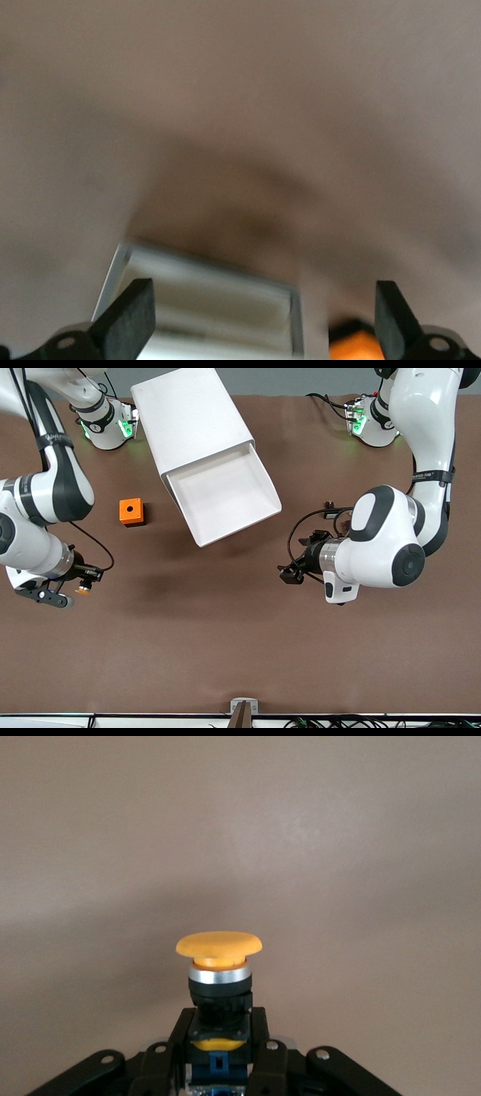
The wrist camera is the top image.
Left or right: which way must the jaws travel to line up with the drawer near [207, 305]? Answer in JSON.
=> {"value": "left"}
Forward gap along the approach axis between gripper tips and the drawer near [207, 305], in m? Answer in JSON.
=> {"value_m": 0.389}
